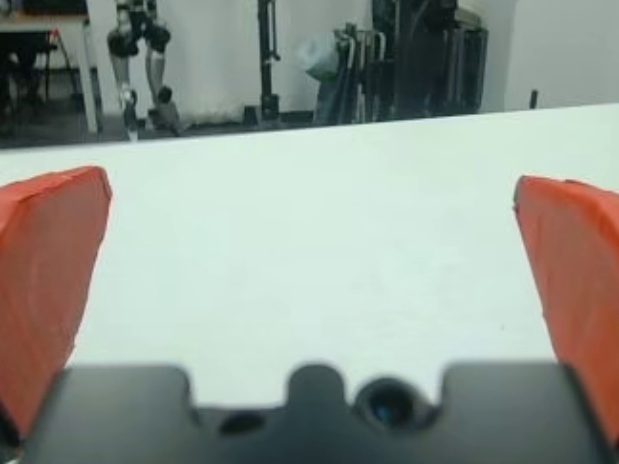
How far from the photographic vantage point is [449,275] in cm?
31.0

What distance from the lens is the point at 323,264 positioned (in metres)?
0.320

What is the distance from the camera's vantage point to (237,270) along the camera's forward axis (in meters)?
0.310

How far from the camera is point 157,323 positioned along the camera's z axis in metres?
0.261

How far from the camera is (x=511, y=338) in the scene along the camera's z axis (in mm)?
256

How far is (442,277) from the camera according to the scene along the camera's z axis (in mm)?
307

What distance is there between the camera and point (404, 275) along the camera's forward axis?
0.308 meters

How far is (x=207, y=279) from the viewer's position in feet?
0.981

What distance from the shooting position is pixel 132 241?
340 mm
